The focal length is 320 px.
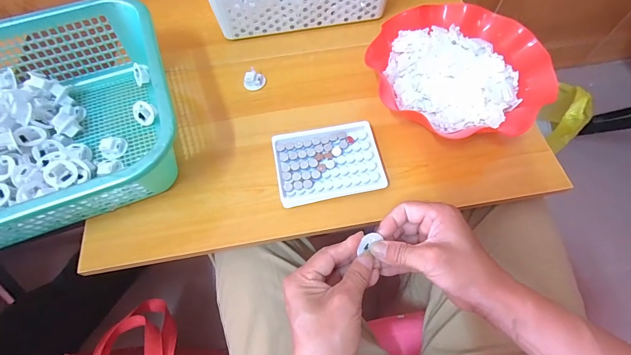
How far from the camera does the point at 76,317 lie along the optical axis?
0.678 meters

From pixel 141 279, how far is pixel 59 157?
48.1 centimetres

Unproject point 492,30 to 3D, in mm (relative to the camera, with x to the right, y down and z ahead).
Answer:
(256, -212, 465)

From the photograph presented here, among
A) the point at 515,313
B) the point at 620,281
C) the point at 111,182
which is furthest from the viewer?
the point at 620,281

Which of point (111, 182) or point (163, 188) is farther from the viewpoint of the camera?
point (163, 188)

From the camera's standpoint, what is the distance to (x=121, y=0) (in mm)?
429

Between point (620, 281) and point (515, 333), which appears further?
point (620, 281)

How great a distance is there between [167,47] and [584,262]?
121.5 cm

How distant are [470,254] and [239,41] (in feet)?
1.533

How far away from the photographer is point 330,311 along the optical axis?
0.267 m

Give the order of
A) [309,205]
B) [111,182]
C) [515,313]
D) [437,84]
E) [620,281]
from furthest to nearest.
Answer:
[620,281], [437,84], [309,205], [111,182], [515,313]

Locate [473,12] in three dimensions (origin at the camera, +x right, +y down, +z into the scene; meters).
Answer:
(0.228, -0.238, 0.465)

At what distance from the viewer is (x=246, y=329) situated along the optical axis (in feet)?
1.251

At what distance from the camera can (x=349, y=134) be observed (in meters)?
0.426

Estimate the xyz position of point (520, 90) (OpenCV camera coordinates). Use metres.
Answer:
(0.272, -0.115, 0.427)

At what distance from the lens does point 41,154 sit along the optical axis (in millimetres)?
412

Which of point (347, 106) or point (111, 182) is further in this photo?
point (347, 106)

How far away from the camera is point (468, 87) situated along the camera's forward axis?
0.426 m

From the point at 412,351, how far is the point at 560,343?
27.4 centimetres

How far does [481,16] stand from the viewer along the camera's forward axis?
0.463 m

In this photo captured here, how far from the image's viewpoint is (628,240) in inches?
36.39

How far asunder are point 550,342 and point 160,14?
694mm

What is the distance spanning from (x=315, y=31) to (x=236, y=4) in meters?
0.139
